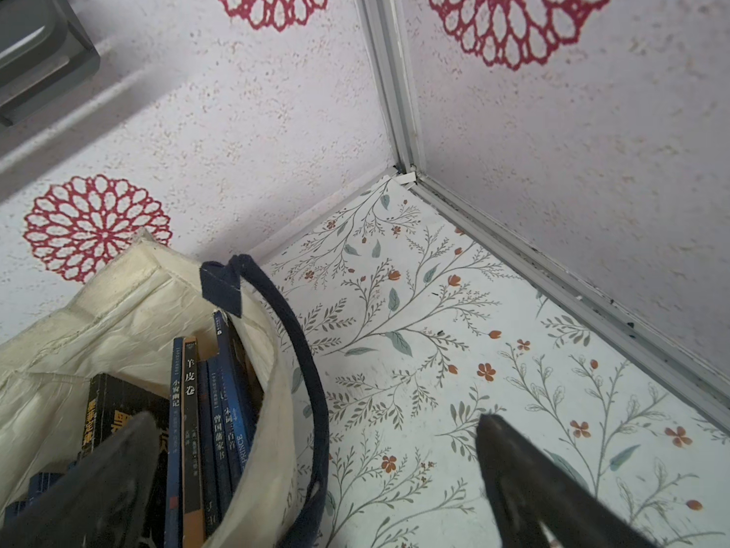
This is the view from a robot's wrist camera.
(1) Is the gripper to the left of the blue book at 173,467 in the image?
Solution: Nope
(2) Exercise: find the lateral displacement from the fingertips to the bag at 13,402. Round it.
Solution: Left by 0.24 m
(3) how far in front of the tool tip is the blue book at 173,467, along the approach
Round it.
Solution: 0.09 m
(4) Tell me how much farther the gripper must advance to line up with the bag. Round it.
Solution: 0.12 m
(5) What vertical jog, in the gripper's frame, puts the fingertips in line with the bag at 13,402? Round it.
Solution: Down by 0.13 m
